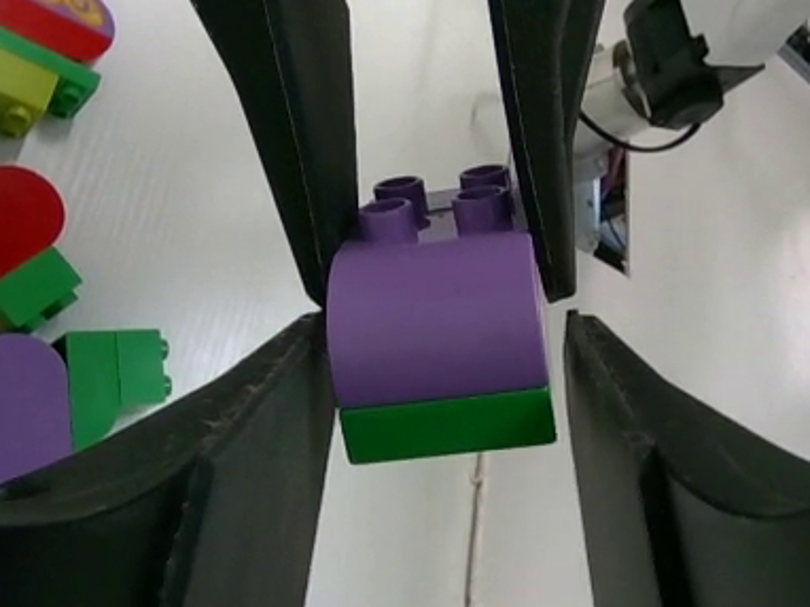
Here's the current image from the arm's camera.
Looking from the camera, on which side of the green lego at <503, 419> would you fail to find the rounded purple block at <13, 378>, left or right? Right.
Suppose the green lego at <503, 419> gets carried past the rounded purple block at <13, 378> to its far side. Would it go right or left across the image? Left.
A robot reported the rounded purple block at <13, 378> as the more distant object compared with the green lego at <503, 419>. Was that report accurate? Yes.
